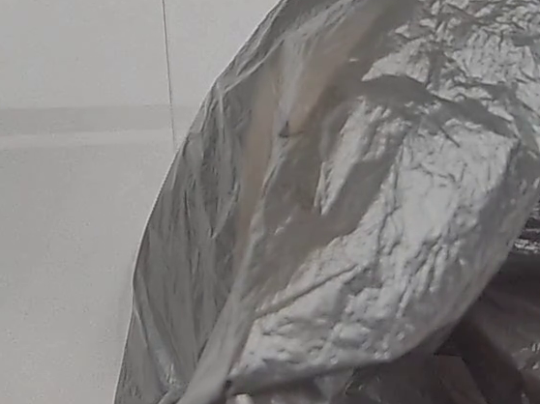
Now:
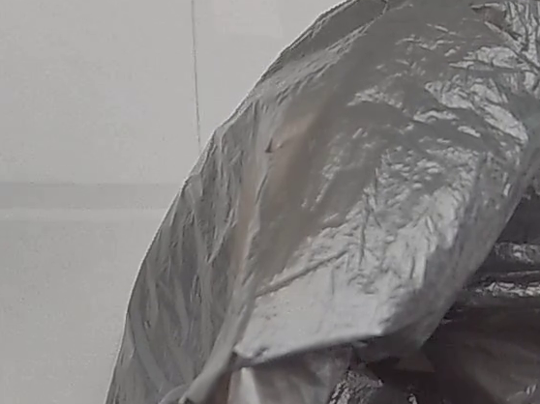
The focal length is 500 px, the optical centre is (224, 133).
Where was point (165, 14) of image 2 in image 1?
out of view
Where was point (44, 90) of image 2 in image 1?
out of view
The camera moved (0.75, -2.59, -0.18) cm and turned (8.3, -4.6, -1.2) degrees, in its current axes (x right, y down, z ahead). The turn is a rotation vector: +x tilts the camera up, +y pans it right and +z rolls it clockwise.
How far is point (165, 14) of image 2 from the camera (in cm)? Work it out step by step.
Match in image 1: out of view, so can't triangulate
Depth ≈ 38.9 cm
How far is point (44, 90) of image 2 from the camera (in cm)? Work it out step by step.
Match in image 1: out of view, so can't triangulate
Depth ≈ 34.3 cm
